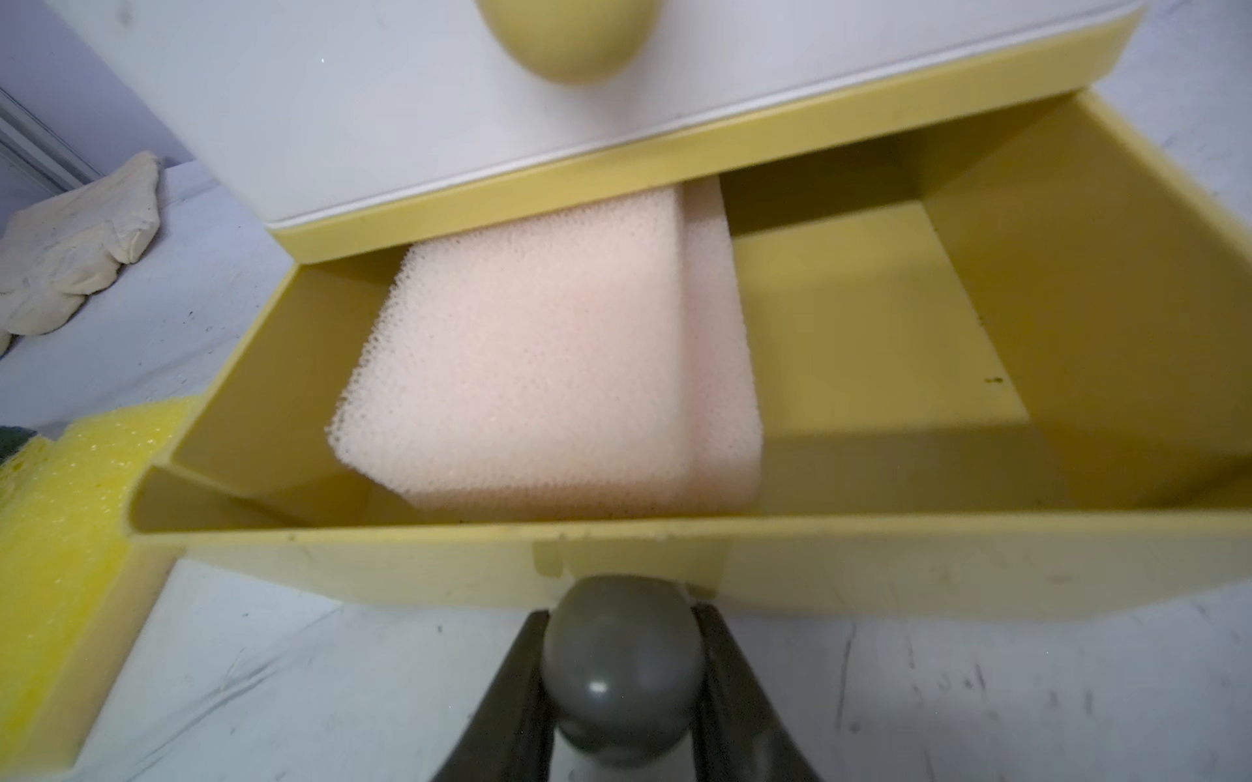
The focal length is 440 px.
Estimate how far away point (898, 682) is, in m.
0.09
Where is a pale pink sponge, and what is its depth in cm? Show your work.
Position in the image: (541, 351)
Opposite edges: (336, 407), (747, 339)
Size in the image = √((747 - 336)² + (407 - 339)²) = 417 px
Actual size ≈ 8.6 cm
Distance from the camera = focal length × actual size / size in the image = 440 × 8.6 / 417 = 9.1 cm
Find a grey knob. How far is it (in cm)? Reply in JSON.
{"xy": [619, 671], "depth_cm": 6.6}
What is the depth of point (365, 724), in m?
0.12
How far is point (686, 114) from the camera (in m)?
0.08
